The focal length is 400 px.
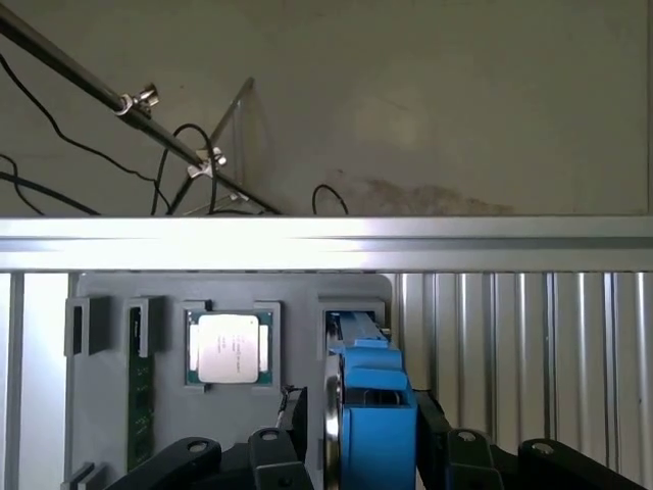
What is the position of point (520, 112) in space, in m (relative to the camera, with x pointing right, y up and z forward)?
(0.542, 0.380, 1.106)

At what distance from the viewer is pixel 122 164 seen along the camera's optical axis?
1.106 meters

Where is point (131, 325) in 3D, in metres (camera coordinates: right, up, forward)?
(-0.117, -0.045, 0.239)

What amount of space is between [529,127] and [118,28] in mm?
1190

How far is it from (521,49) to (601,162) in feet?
1.264

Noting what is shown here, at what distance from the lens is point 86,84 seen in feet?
1.257

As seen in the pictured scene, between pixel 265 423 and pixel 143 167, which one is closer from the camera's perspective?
pixel 265 423

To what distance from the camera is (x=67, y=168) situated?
110.8 cm

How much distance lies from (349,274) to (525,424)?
0.156 meters

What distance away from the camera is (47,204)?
110.8 cm

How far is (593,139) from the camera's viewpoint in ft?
3.597

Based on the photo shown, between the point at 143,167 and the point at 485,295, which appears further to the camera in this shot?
the point at 143,167

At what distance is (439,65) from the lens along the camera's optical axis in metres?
1.116

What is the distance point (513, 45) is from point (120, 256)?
4.023 feet

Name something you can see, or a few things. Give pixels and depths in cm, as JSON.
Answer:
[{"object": "disk", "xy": [375, 408], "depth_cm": 10.3}, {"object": "square silver processor chip", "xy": [230, 346], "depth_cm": 24.8}]

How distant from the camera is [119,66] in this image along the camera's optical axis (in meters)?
1.123

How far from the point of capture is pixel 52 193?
3.593 feet

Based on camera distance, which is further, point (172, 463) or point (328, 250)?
point (328, 250)
